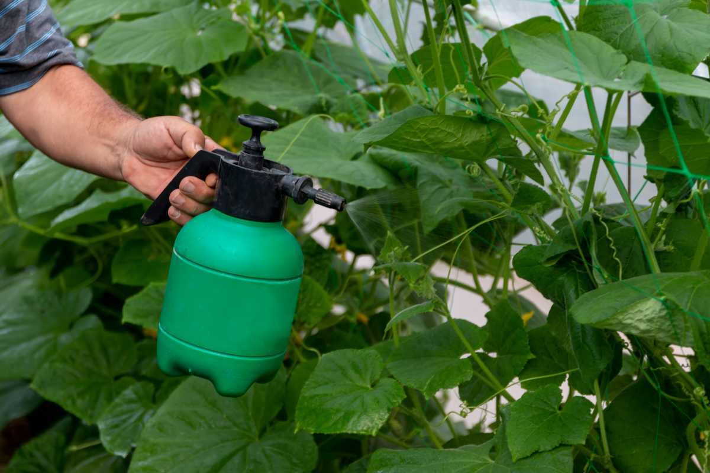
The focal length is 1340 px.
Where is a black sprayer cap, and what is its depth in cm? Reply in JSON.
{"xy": [245, 181], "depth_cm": 131.6}
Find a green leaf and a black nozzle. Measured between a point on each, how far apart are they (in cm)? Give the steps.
Green leaf: at (451, 138), depth ≈ 138.2 cm
Black nozzle: at (310, 192), depth ≈ 130.9 cm
Gap across the image ≈ 15.5 cm
Depth gap = 138.2 − 130.9 = 7.3 cm
Total distance = √(gap across the image² + depth gap²) = √(15.5² + 7.3²) = 17.1 cm
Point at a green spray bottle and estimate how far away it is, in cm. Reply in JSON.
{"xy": [233, 268], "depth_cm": 129.9}
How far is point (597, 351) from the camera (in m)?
1.363
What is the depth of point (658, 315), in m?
1.218
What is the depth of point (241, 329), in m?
1.316
